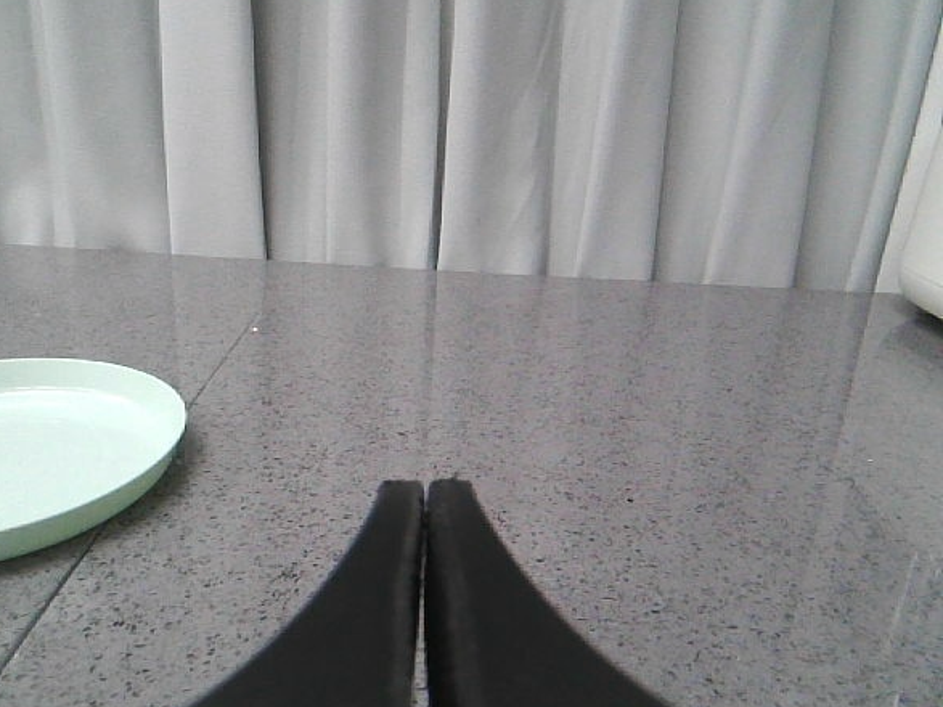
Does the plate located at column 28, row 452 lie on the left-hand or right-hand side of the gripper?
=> Left.
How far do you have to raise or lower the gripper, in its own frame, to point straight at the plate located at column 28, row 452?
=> Down 8.6 cm.
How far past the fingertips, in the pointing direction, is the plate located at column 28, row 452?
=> 18.2 cm.
